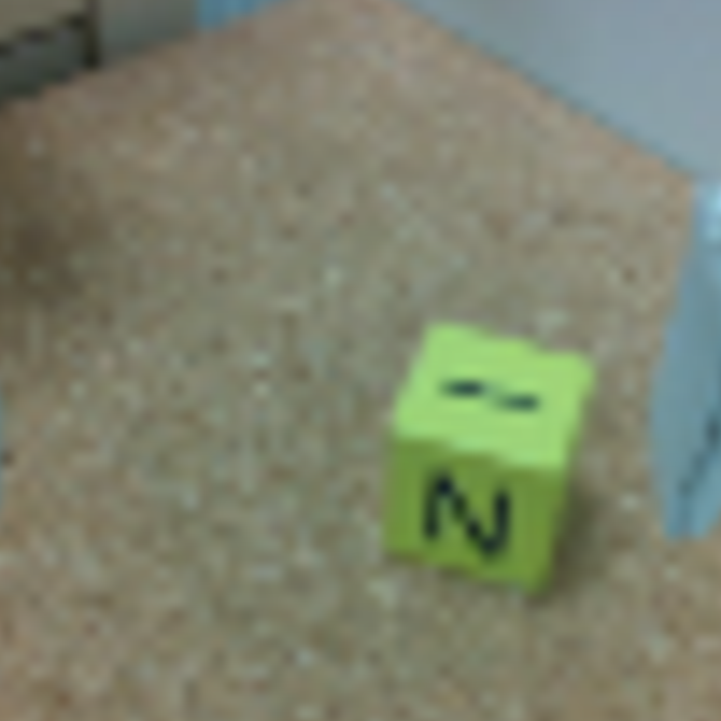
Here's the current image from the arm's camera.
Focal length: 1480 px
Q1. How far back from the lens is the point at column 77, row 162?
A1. ~38.6 cm

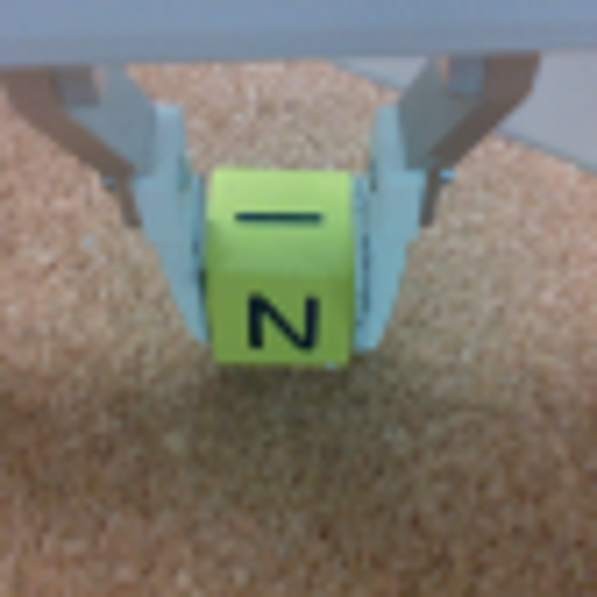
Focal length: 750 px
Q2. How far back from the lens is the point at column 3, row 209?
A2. ~22.1 cm

